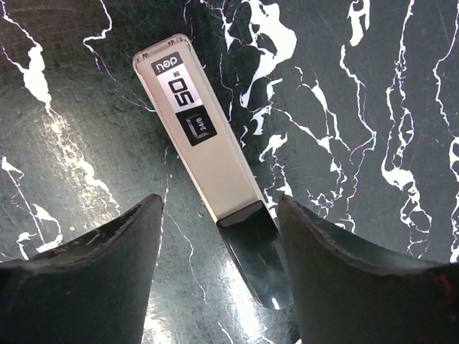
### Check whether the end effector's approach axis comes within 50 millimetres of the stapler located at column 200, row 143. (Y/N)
Y

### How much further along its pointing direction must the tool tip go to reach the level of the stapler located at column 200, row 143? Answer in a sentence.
Only counting the approach direction, the stapler located at column 200, row 143 is forward of the fingertip plane by 14 millimetres.

